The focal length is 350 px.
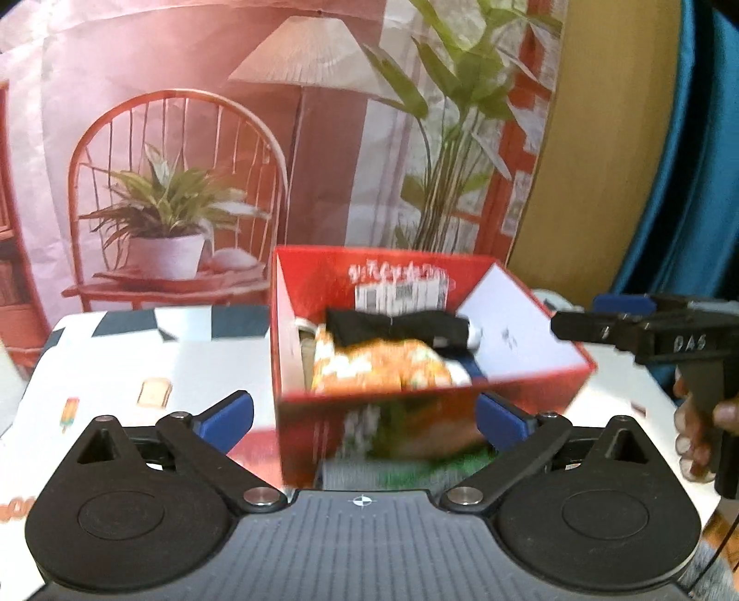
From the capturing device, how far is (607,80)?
0.460 metres

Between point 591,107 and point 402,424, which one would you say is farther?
point 591,107

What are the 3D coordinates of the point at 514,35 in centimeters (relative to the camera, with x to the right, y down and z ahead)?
(27.5, -50.2, 43.1)

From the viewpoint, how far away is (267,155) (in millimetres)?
482

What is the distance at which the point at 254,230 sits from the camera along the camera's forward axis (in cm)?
55.1

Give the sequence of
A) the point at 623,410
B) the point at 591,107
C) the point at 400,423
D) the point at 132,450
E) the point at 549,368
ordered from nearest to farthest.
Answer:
the point at 132,450, the point at 400,423, the point at 549,368, the point at 623,410, the point at 591,107

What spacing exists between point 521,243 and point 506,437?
717mm

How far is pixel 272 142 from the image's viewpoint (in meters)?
0.472

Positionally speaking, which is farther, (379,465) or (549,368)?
(549,368)

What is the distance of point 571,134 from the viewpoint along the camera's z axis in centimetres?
55.4

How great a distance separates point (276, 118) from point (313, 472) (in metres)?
0.474

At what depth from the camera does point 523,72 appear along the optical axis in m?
0.481

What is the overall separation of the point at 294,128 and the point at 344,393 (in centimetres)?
42.9

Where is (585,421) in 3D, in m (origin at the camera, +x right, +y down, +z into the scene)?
(0.297, 0.149, 0.375)

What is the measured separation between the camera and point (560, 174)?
0.610 metres

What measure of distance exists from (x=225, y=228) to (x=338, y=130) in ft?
0.799

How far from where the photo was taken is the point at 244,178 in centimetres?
49.2

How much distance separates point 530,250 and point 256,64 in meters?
0.673

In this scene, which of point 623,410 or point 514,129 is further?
point 514,129

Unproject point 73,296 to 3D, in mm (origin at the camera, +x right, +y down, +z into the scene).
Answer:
(-562, -28, 489)

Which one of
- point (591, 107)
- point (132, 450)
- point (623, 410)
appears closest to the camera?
point (132, 450)

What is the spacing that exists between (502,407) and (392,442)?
15.9 centimetres

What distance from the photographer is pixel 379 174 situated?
555mm
